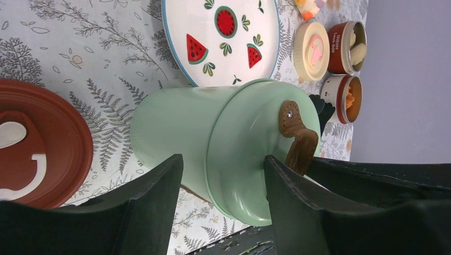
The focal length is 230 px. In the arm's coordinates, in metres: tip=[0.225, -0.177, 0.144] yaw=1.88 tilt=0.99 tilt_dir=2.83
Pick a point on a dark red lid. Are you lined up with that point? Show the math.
Dark red lid: pixel (33, 107)
Where the gripper would land, going straight down: (223, 158)
Gap right in the image ~ -0.089 m
Gap up in the image ~ 0.031 m
Image right, in the arm's axes = (cos(yaw), sin(yaw)) = (cos(1.88), sin(1.88)) = (-0.304, 0.953)
Image up, in the arm's axes = (-sin(yaw), cos(yaw)) = (-0.953, -0.304)
Move = gap right * image right + gap up * image up = -0.089 * (-0.304, 0.953) + 0.031 * (-0.953, -0.304) = (-0.002, -0.094) m
Target = tip + move = (0.225, -0.177) + (-0.002, -0.094) = (0.223, -0.271) m
Distance to move = sqrt((-0.002)**2 + (-0.094)**2) = 0.094 m
Lined up (within 0.02 m)? 0.094 >= 0.02, so no
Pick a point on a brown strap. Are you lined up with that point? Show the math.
Brown strap: pixel (293, 128)
Where the gripper would land, going straight down: (223, 158)
Gap right in the image ~ 0.038 m
Gap up in the image ~ 0.018 m
Image right, in the arm's axes = (cos(yaw), sin(yaw)) = (cos(1.88), sin(1.88)) = (-0.304, 0.953)
Image up, in the arm's axes = (-sin(yaw), cos(yaw)) = (-0.953, -0.304)
Move = gap right * image right + gap up * image up = 0.038 * (-0.304, 0.953) + 0.018 * (-0.953, -0.304) = (-0.029, 0.031) m
Target = tip + move = (0.225, -0.177) + (-0.029, 0.031) = (0.196, -0.146) m
Distance to move = sqrt((-0.029)**2 + 0.031**2) = 0.042 m
Lined up (within 0.02 m)? 0.042 >= 0.02, so no
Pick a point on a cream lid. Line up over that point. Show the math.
Cream lid: pixel (312, 47)
Where the gripper would land, going straight down: (223, 158)
Gap right in the image ~ 0.341 m
Gap up in the image ~ 0.143 m
Image right, in the arm's axes = (cos(yaw), sin(yaw)) = (cos(1.88), sin(1.88)) = (-0.304, 0.953)
Image up, in the arm's axes = (-sin(yaw), cos(yaw)) = (-0.953, -0.304)
Move = gap right * image right + gap up * image up = 0.341 * (-0.304, 0.953) + 0.143 * (-0.953, -0.304) = (-0.240, 0.282) m
Target = tip + move = (0.225, -0.177) + (-0.240, 0.282) = (-0.015, 0.105) m
Distance to move = sqrt((-0.240)**2 + 0.282**2) = 0.370 m
Lined up to begin with (within 0.02 m)? 0.370 >= 0.02, so no
